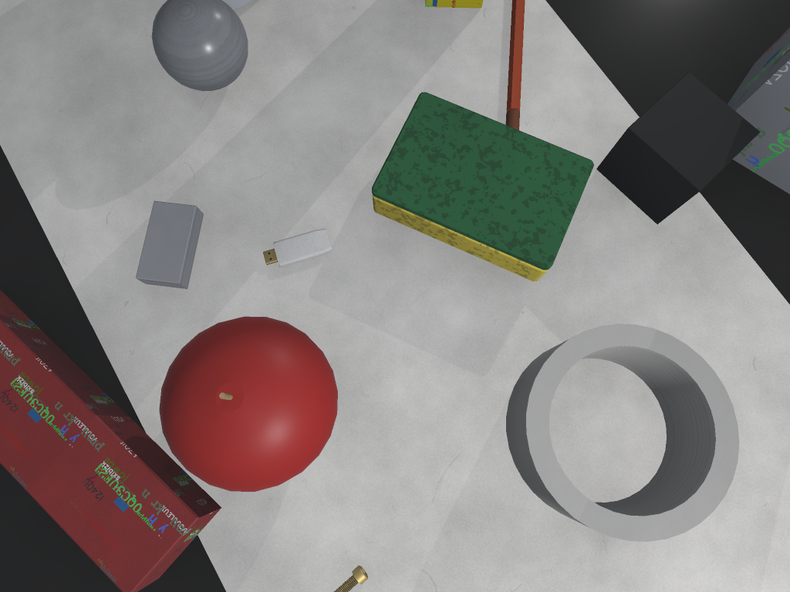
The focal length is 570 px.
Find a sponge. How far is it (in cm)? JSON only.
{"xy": [481, 186], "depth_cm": 30.5}
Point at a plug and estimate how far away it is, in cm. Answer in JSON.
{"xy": [298, 248], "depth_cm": 32.3}
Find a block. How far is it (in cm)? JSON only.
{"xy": [170, 245], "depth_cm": 31.5}
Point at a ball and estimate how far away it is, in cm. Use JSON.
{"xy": [200, 43], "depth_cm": 30.7}
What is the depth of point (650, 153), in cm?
29.4
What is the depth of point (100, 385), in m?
0.312
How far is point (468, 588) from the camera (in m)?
0.287
